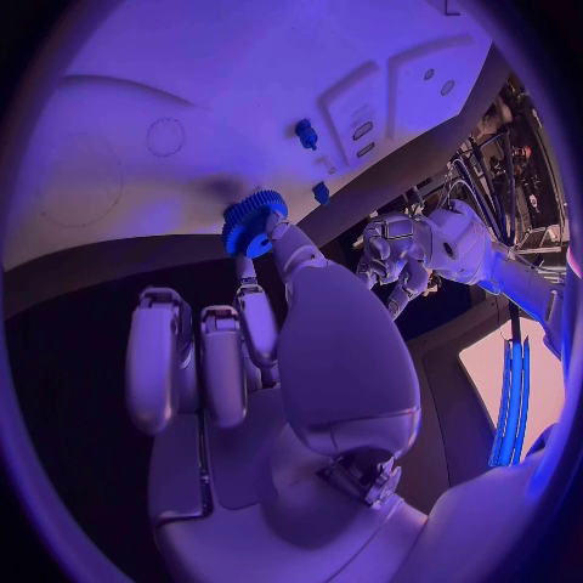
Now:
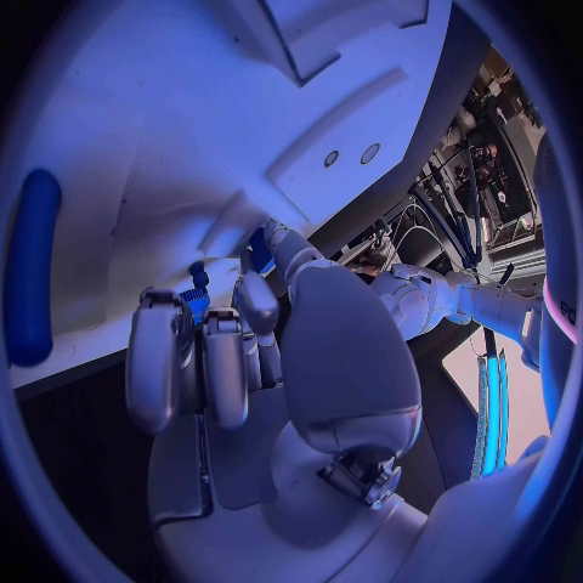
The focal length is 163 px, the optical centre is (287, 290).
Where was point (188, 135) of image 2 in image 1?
out of view
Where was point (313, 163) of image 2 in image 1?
[419, 70]
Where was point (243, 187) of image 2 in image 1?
[374, 59]
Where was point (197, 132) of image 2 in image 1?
out of view
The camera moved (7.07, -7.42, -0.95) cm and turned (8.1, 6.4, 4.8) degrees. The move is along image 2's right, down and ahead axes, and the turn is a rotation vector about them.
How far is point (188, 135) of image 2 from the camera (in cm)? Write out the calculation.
Same point in image 1: out of view, so can't triangulate
Estimated depth ≈ 4.7 cm
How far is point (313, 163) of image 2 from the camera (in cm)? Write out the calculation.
Same point in image 1: (419, 70)
Lens distortion: too large to triangulate
Estimated depth ≈ 9.8 cm
